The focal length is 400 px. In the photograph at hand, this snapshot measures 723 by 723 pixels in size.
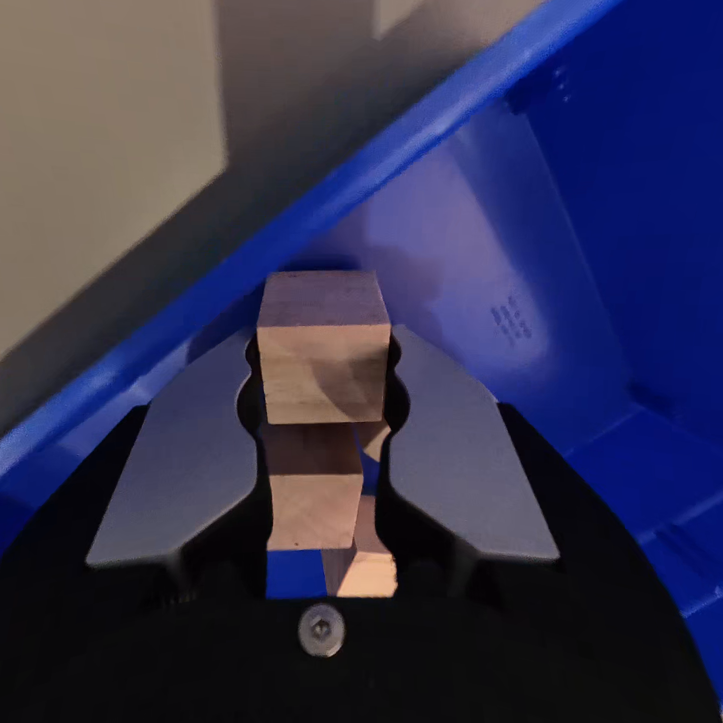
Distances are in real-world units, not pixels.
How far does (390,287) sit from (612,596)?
0.397 ft

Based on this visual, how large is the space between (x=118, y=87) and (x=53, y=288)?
2.83 inches

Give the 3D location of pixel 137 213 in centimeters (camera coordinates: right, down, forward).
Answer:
(-7.9, -5.2, 13.1)

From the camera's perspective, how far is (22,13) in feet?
0.334

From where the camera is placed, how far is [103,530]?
0.063 metres

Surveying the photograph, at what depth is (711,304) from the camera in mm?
139

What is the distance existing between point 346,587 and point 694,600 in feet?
0.438

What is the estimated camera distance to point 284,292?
12.5 cm

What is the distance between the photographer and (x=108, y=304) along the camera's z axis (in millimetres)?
141

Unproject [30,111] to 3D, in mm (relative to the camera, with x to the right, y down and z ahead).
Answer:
(-103, -77, 111)

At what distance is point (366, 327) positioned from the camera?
0.111m

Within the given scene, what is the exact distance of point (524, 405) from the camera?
204 millimetres

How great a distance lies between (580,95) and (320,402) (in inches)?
4.68

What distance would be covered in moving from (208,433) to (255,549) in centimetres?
2.5

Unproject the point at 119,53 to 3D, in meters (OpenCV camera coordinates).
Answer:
(-0.074, -0.093, 0.111)

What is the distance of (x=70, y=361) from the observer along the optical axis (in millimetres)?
147

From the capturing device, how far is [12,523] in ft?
0.523
